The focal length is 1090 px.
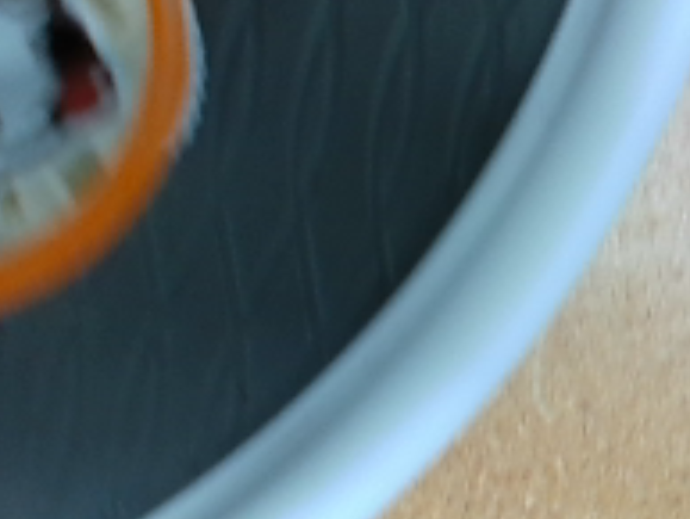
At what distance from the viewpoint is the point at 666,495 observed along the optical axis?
313 millimetres

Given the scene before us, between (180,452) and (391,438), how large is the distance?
1.13 inches

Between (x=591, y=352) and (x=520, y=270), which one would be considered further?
(x=591, y=352)

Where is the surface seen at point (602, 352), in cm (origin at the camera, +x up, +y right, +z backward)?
(-2.7, 7.3, -30.9)

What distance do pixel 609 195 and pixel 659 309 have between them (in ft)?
0.634

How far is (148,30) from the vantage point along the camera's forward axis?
93 millimetres

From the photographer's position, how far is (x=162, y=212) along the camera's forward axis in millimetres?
138

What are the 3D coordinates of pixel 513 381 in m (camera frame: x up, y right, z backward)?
(-0.035, 0.048, -0.311)

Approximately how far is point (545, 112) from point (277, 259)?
3.8cm

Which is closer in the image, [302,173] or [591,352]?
[302,173]

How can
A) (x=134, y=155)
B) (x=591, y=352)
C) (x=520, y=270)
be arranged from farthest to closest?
(x=591, y=352)
(x=520, y=270)
(x=134, y=155)

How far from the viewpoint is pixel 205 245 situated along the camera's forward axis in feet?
0.453

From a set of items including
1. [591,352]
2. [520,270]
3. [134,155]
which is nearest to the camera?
[134,155]

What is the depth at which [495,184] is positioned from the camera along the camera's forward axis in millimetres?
133

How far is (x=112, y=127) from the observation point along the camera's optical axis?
0.094m

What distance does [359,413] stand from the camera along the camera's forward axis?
131 millimetres

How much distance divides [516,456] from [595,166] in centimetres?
20.2

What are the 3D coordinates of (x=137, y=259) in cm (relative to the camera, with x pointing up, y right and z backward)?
(0.0, -2.5, -13.9)

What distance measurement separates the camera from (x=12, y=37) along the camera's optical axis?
0.315 feet

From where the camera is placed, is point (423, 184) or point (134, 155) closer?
point (134, 155)

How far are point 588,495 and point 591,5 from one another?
0.213m

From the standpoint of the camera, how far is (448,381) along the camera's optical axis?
127mm

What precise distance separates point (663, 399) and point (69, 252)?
24.7 cm
